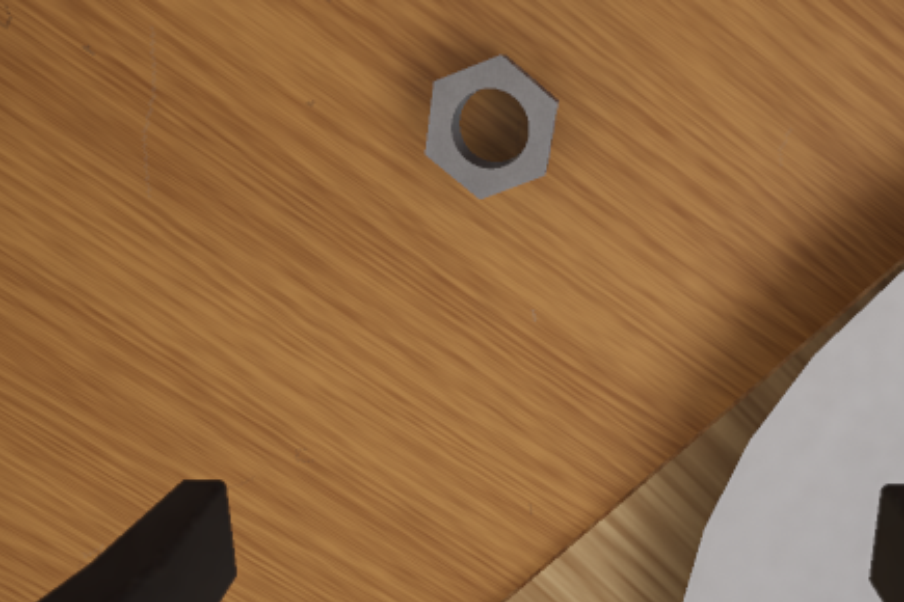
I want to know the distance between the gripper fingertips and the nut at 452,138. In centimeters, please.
11.2 cm.
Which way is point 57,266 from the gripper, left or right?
Going by the photo, left.
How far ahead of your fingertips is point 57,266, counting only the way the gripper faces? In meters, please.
Approx. 0.121 m.
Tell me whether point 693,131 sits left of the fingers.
No.
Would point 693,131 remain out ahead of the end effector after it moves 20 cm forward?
No.
